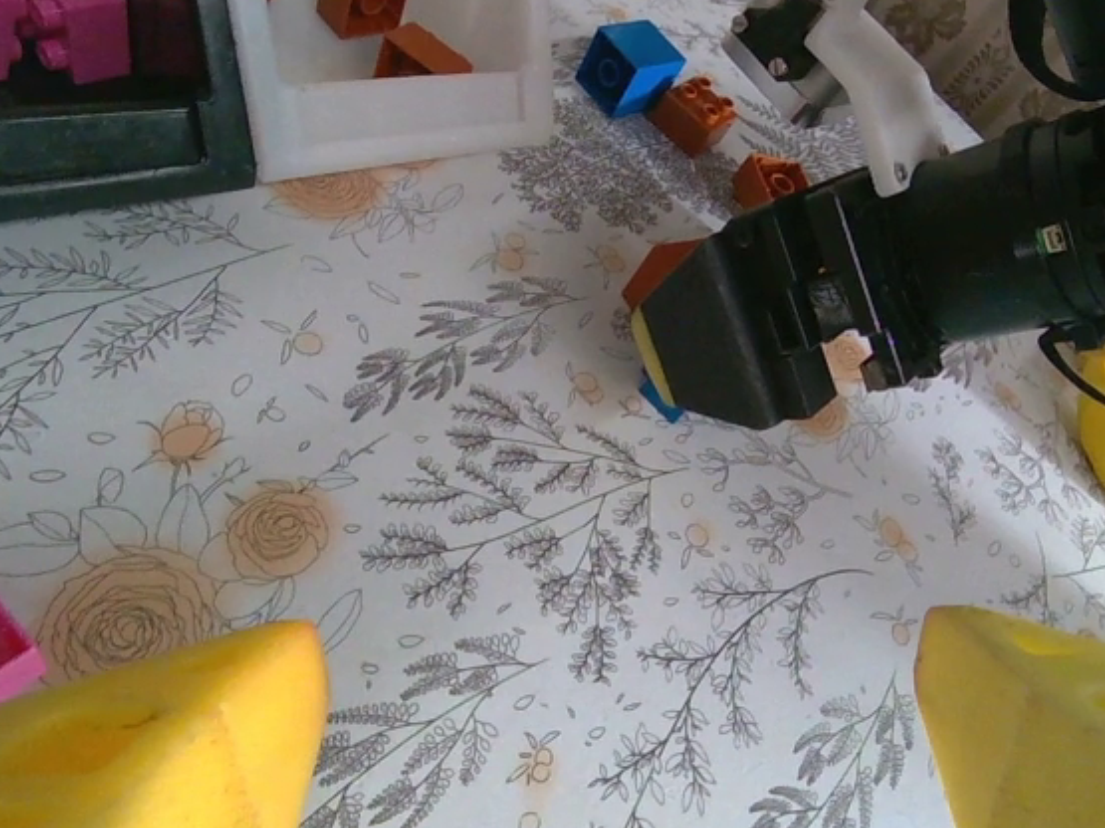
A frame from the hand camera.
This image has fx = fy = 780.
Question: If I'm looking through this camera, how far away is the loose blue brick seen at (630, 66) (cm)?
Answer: 37.2

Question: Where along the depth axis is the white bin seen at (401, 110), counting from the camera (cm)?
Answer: 27.3

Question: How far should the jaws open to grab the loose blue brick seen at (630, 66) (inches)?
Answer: 1.8

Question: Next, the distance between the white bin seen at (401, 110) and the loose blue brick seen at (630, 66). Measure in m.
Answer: 0.141

